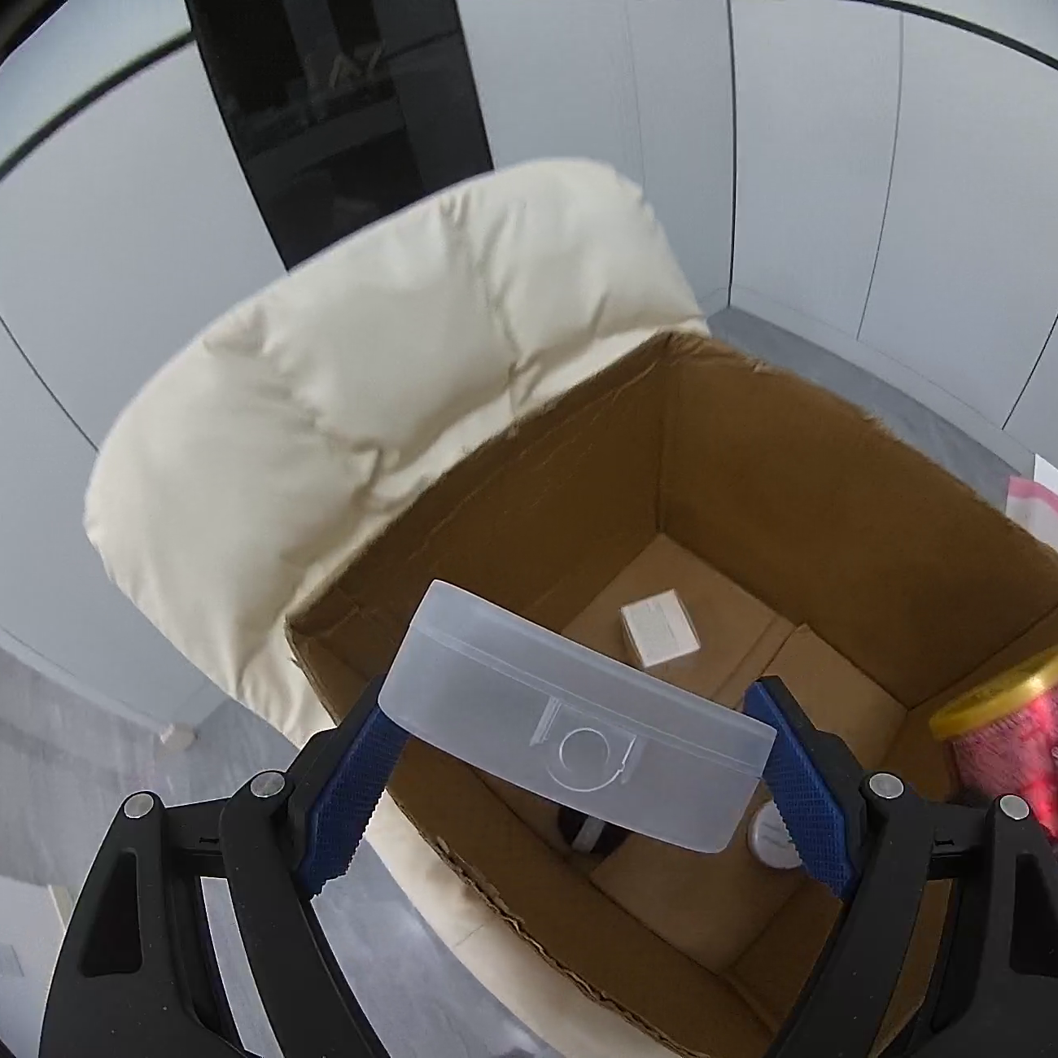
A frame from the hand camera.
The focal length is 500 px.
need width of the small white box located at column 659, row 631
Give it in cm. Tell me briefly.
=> My estimate is 4.6 cm.
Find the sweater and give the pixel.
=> No sweater in view, so I can't say.
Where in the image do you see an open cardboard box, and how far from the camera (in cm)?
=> column 822, row 489, 27.4 cm
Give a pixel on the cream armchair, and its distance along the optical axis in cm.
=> column 374, row 367, 30.2 cm
